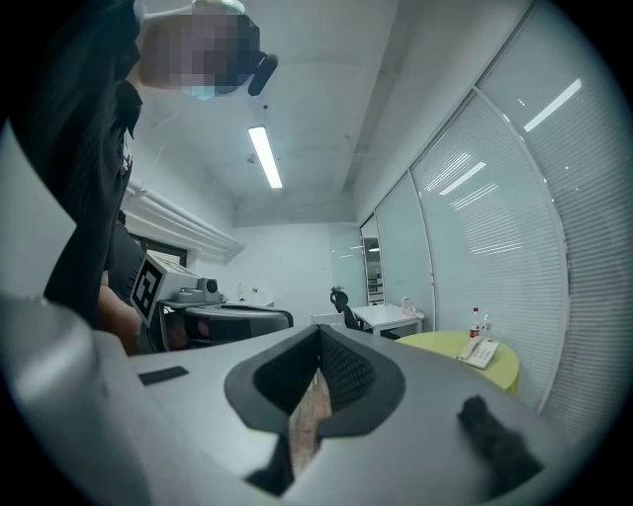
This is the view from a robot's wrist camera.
Between the spot at pixel column 208, row 212 and the spot at pixel column 375, row 237, the one more in the foreground is the spot at pixel column 208, row 212.
A string stretched from the spot at pixel column 300, row 131 to the spot at pixel column 420, row 245 would measure 2.40 m.
In this image, the depth of the spot at pixel column 234, row 298 is roughly 3.07 m.
The depth at the spot at pixel column 413, row 209 is 1.47 m.
